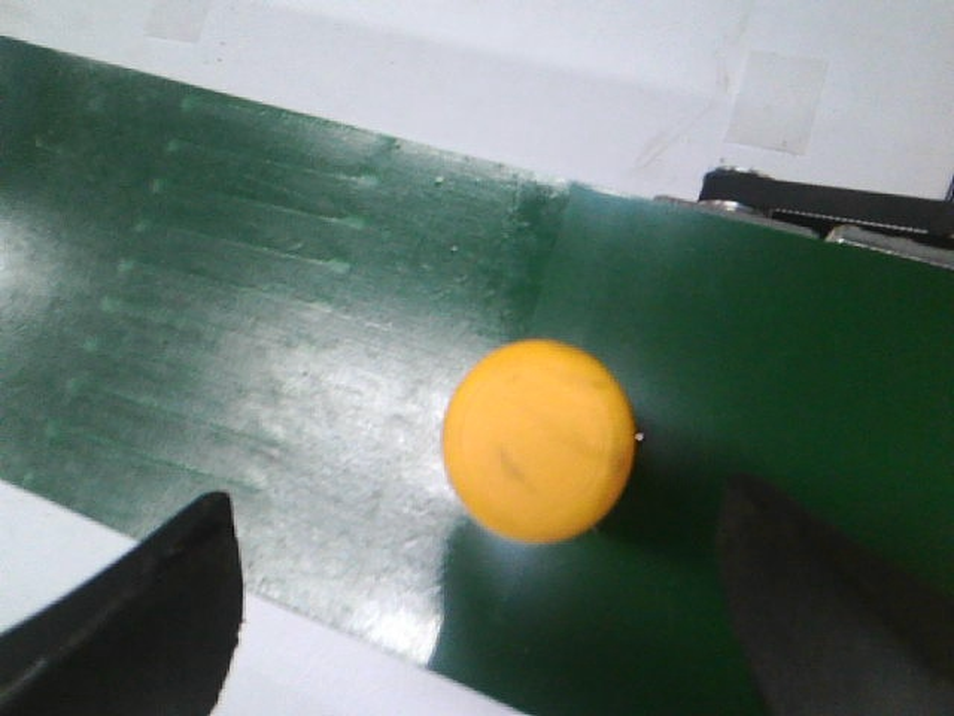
Input: Determine if the end effector, advanced 70 millimeters along its pointing direction, would still be short of the yellow cap near (538, 440). (yes/no)
Output: no
Input: Relative to my fingertips, how far to the side is the yellow cap near (538, 440)? Answer in a sentence.
Output: To line the gripper up with the yellow cap near (538, 440), it needs to move 10 millimeters right.
